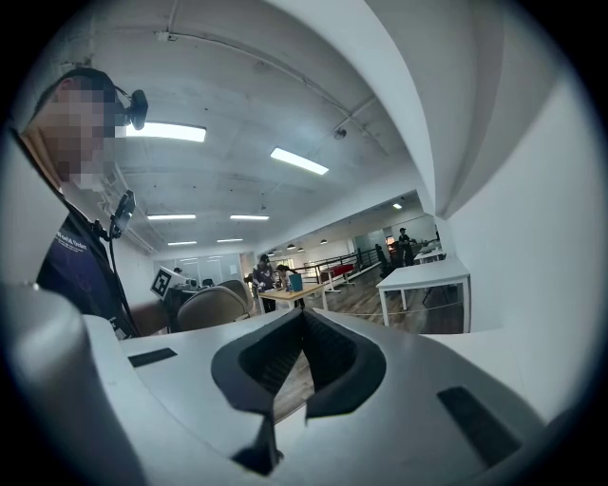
| viewer distance to the point at (355, 291) (meters) | 4.14 |
| the point at (275, 109) z distance from camera (meters) | 1.68 |
| the point at (309, 221) distance from viewpoint (meters) | 4.99 |
| 3D distance between the point at (349, 137) and the point at (327, 133) (meters) | 0.43 |
| the point at (293, 211) depth estimate (meters) | 5.53 |
| the point at (403, 275) vs the point at (349, 137) nearer | point at (403, 275) |
